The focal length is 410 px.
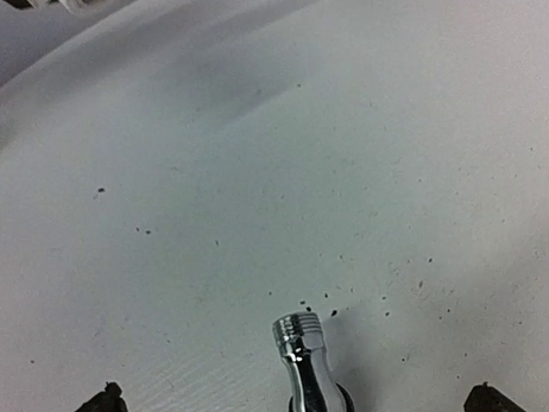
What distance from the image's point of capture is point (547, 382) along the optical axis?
0.531ft

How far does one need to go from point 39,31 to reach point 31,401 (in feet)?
1.598

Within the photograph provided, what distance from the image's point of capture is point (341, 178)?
25.9 centimetres

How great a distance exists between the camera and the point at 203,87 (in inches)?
13.61

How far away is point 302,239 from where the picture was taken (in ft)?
0.792

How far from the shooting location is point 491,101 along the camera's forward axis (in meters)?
0.271

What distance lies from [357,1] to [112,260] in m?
0.337

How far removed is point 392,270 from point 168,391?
142mm

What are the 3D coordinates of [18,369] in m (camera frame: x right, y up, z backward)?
(-0.177, -0.111, -0.229)

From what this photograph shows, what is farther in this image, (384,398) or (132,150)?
(132,150)

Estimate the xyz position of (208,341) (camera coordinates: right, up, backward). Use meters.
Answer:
(-0.037, -0.075, -0.217)

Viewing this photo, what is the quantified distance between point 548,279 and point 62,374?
297mm

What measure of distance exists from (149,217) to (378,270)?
0.158 meters

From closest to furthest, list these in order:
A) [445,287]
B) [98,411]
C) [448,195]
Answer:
1. [98,411]
2. [445,287]
3. [448,195]

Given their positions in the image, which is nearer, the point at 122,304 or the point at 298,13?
the point at 122,304

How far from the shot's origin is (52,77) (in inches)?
17.27

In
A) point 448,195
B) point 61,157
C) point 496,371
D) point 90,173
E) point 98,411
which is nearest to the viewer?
point 98,411

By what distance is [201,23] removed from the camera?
0.418 metres

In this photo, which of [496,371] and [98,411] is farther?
[496,371]

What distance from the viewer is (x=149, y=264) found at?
10.03 inches

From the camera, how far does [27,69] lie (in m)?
0.479

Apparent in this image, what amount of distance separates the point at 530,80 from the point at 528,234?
0.487ft

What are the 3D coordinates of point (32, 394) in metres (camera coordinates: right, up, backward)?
(-0.160, -0.122, -0.217)
